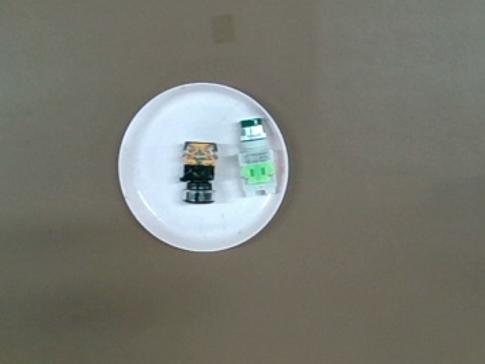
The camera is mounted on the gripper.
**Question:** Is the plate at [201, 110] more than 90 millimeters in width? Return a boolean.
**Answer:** true

